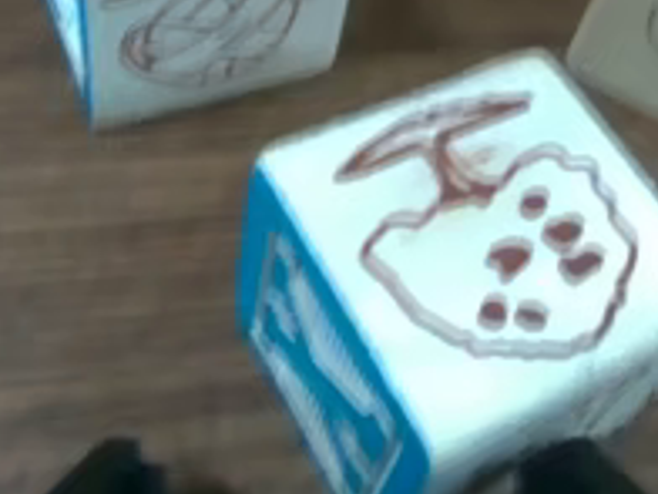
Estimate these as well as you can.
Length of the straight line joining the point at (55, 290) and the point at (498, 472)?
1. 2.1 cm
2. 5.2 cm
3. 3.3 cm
2.
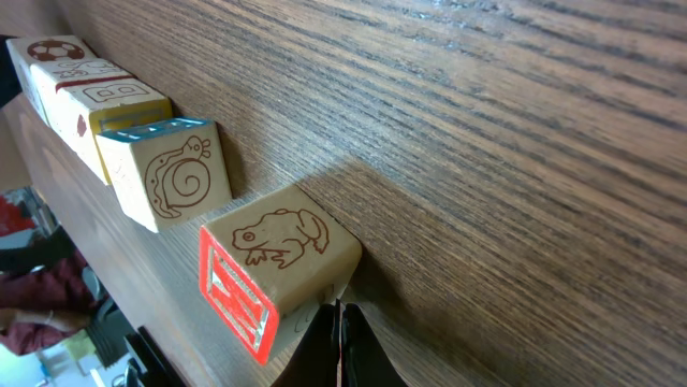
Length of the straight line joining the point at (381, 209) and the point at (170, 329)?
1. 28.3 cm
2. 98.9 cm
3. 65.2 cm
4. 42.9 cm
1.
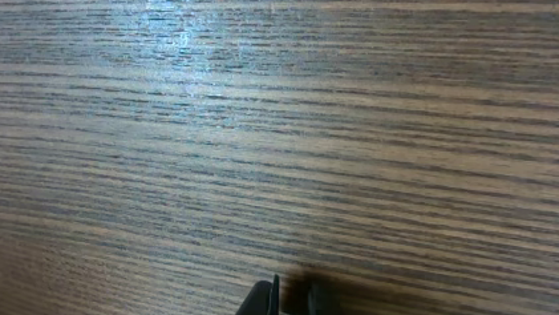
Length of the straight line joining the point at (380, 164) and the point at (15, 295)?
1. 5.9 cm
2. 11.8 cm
2.
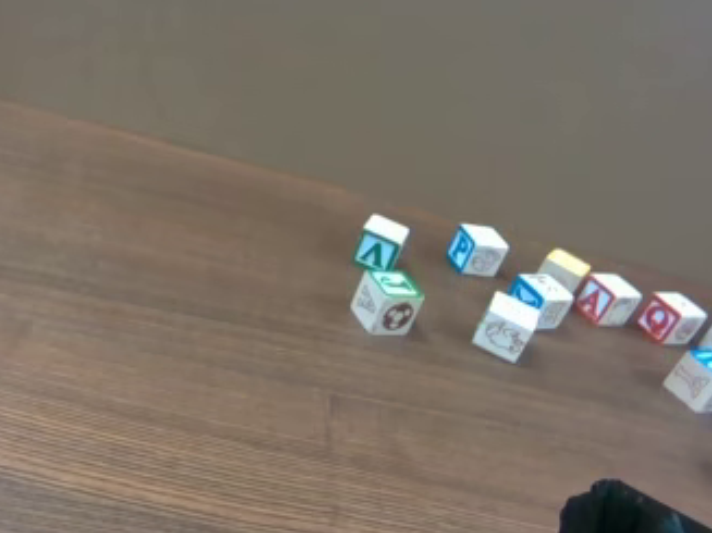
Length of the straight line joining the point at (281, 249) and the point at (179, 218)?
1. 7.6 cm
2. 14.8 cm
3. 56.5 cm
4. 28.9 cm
1.
